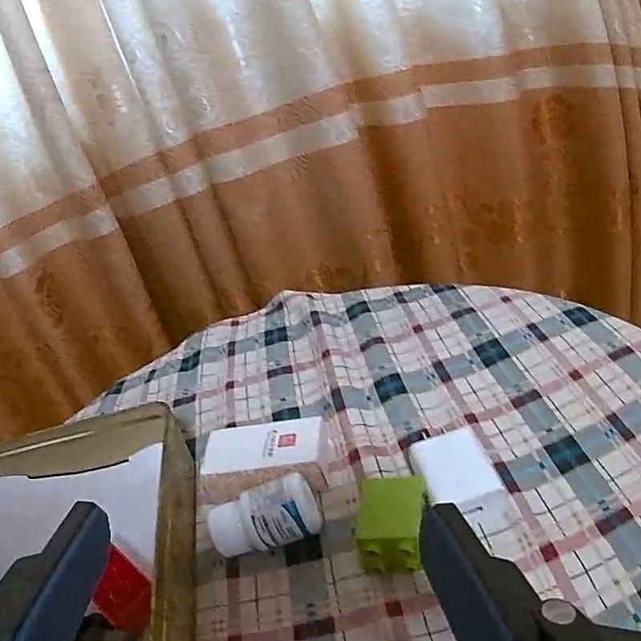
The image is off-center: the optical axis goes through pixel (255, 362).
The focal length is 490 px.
Question: in camera coordinates (x right, y down, z forward), what is the position of the white pill bottle? use cm.
Answer: (0.4, 7.1, 24.8)

